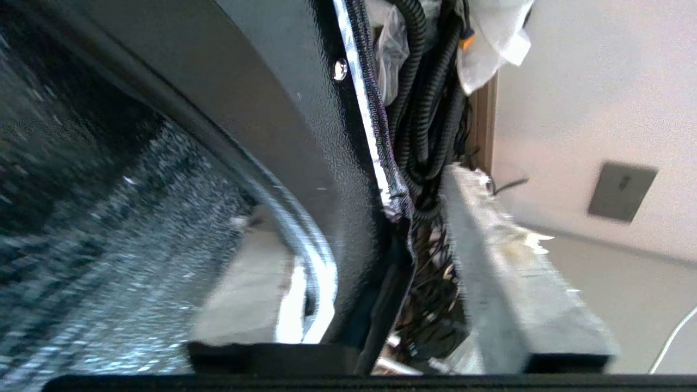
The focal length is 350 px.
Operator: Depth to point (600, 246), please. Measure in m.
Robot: Approximately 0.921 metres.
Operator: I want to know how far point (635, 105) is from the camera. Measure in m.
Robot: Approximately 0.641 metres.
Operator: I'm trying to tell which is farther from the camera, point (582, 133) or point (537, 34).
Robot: Point (582, 133).
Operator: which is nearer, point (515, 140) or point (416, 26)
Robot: Point (416, 26).
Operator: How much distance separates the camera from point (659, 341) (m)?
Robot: Approximately 0.759 metres.
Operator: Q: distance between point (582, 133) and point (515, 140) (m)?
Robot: Approximately 0.135 metres.
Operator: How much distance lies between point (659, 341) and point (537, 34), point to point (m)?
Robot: Approximately 0.707 metres.
